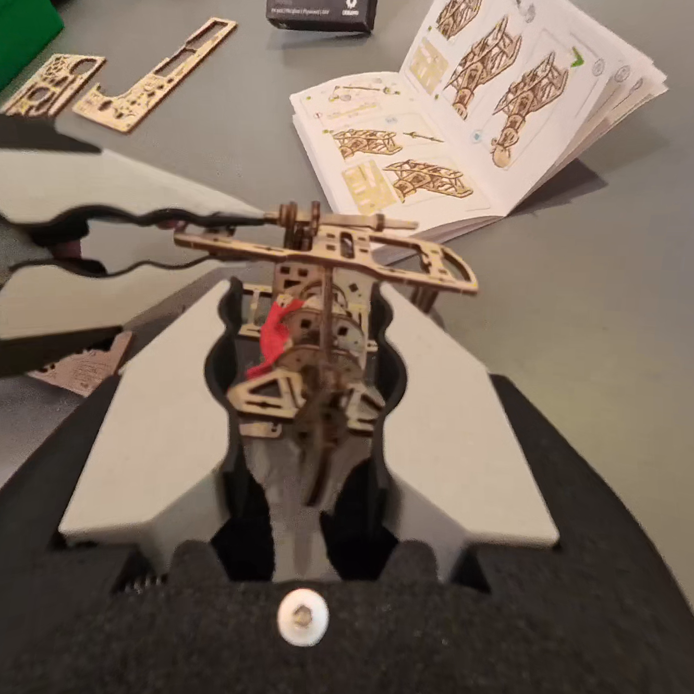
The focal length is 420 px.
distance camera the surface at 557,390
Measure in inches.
8.2
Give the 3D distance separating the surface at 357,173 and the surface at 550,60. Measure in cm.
11.3
